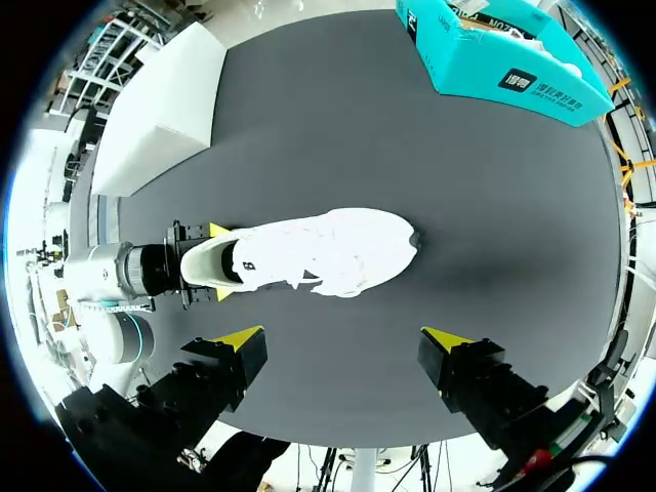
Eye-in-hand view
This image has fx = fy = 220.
Going straight from the sneaker at (319, 251) to the spot at (272, 234) covers 55 mm.
Relative to the camera, the spot at (342, 200) sits at a depth of 289 mm.
The image puts the sneaker at (319, 251) at a depth of 221 mm.
The distance from the camera to the spot at (390, 327) is 297 mm.
The camera depth at the spot at (402, 366) is 301 mm.
